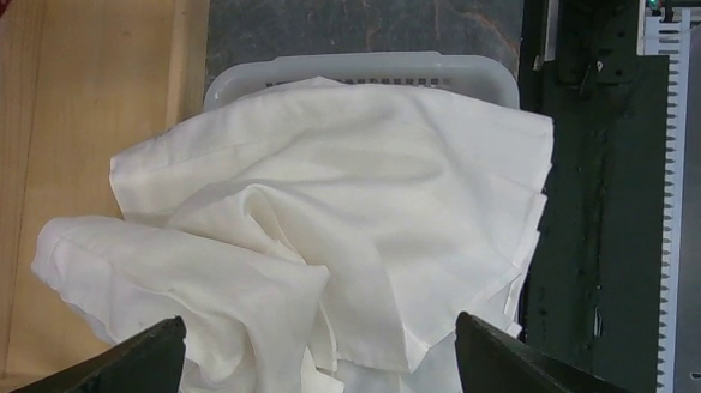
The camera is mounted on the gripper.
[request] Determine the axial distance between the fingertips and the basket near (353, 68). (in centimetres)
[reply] Approximately 29.4 centimetres
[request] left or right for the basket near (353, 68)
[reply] Right
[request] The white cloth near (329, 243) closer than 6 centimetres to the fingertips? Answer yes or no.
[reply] No
